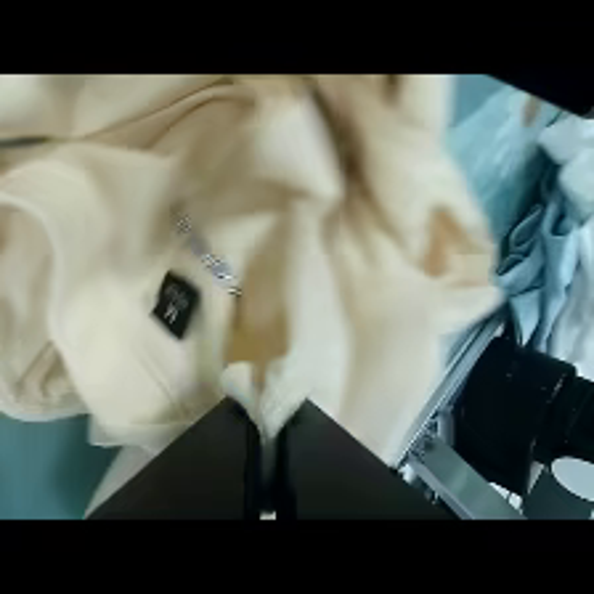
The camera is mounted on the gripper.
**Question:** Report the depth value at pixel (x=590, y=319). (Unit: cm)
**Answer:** 60.5 cm

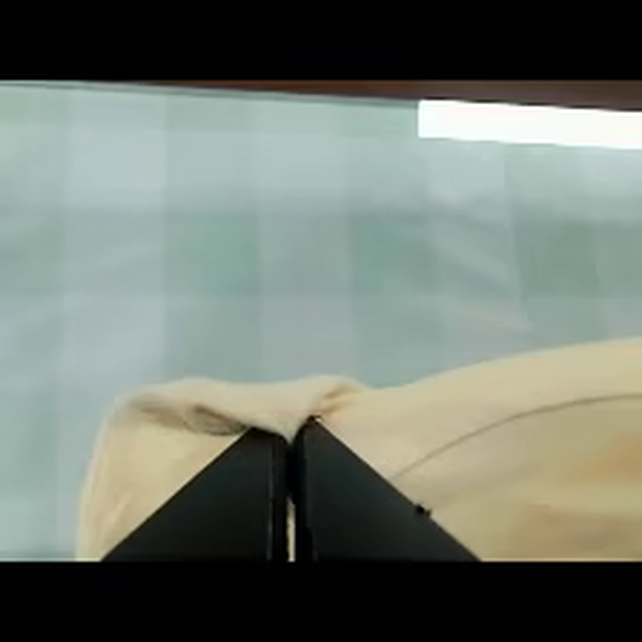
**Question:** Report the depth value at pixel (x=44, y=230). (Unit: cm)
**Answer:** 27.8 cm

